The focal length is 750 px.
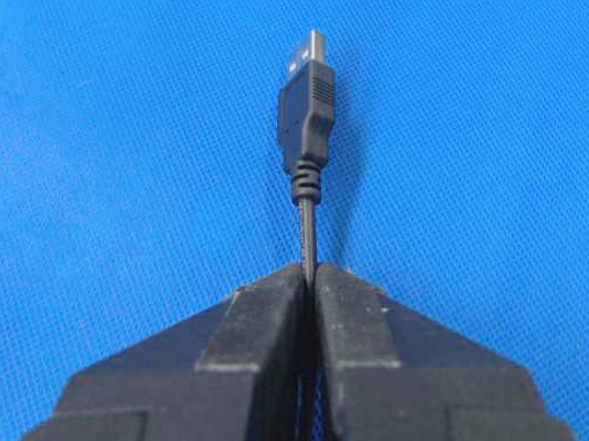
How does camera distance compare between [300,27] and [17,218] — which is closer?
[17,218]

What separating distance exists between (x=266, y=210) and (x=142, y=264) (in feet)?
0.10

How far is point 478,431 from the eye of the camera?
0.07 metres

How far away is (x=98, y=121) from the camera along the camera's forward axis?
0.602 feet

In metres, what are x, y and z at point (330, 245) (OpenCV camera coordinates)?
(0.009, 0.006, 0.177)

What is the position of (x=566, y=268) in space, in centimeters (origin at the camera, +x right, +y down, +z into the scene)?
(6.0, 1.1, 16.3)

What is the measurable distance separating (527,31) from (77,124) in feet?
0.38

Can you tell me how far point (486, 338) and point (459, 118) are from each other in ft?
0.18

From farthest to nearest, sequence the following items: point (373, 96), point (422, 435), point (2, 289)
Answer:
point (373, 96) → point (2, 289) → point (422, 435)

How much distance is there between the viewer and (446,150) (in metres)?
0.18

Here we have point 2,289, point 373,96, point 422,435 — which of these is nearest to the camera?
point 422,435

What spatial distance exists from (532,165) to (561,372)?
0.05m

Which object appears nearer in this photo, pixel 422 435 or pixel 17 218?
pixel 422 435

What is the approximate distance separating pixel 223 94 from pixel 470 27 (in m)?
0.07

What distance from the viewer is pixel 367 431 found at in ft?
0.23

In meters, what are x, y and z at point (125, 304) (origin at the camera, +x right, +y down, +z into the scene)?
(-0.036, 0.018, 0.162)

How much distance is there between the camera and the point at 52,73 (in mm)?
191

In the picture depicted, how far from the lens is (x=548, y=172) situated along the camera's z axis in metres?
0.17

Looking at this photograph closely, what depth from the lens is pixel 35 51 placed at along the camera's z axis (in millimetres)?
194

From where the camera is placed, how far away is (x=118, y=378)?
7.7 cm

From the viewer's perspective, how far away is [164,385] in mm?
76

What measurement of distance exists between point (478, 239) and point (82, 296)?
8.8cm

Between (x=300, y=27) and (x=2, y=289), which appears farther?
(x=300, y=27)
